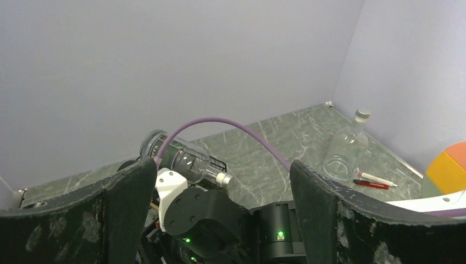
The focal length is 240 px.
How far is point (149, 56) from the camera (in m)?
0.624
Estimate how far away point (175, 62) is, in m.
0.664
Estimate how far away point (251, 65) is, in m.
0.773
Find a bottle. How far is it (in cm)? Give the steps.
Location: (350, 142)
Edges: (333, 137), (364, 149)
Apparent size = sqrt((364 - 333)**2 + (149 - 137)**2) = 33 px
True size ~ 8.7 cm
Depth = focal length * true size / apparent size = 240 * 8.7 / 33 = 63.3 cm
